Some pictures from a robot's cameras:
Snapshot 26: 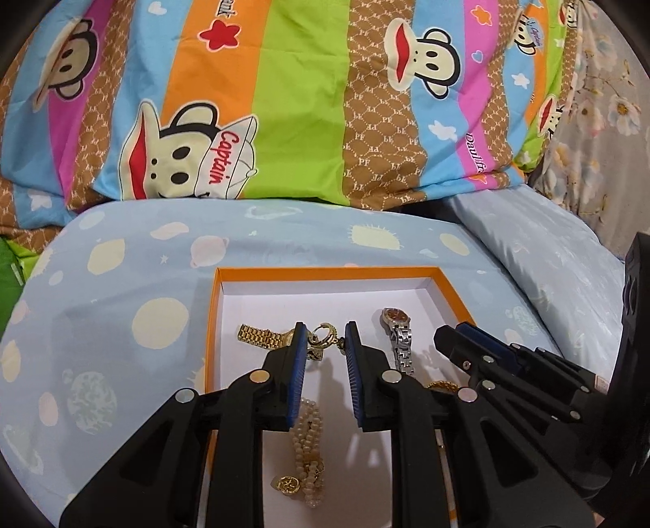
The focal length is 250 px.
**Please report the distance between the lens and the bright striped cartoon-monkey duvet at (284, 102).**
312 mm.

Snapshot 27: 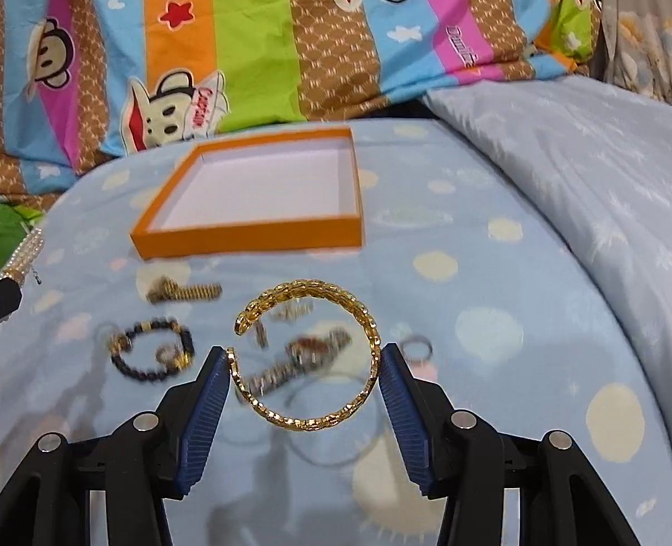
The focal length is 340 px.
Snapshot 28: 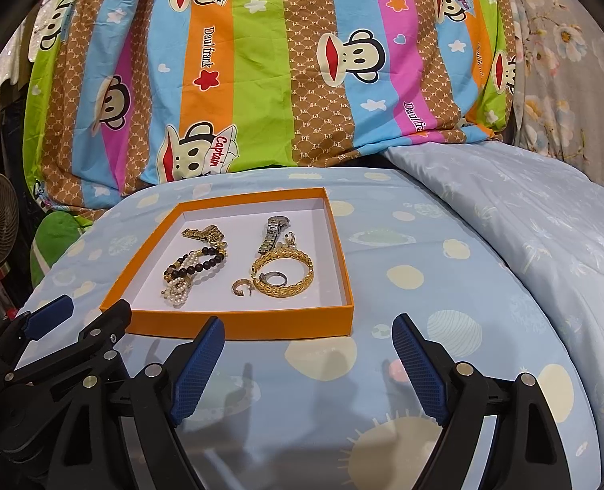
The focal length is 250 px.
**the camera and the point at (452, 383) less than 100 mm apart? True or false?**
True.

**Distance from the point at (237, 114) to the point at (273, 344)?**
551 mm.

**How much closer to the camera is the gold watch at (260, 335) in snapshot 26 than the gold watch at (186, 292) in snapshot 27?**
80 mm.

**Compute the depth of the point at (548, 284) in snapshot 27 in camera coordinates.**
236 mm.

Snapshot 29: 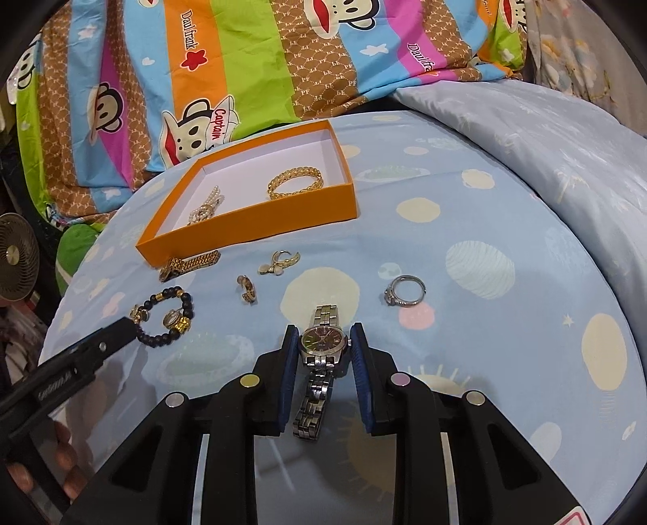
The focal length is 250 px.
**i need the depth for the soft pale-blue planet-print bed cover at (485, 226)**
159 mm.

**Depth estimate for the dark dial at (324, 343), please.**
114 mm.

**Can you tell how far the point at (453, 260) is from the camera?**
147 mm.

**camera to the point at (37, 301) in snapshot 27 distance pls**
261 mm.

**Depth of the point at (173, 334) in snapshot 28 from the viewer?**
164 mm.

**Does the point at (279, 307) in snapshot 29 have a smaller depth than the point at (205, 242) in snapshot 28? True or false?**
True.

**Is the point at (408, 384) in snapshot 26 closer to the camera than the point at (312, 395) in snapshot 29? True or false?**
True.

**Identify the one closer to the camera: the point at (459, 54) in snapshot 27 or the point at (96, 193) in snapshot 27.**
The point at (96, 193) in snapshot 27.

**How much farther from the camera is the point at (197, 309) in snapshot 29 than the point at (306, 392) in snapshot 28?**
31 mm.

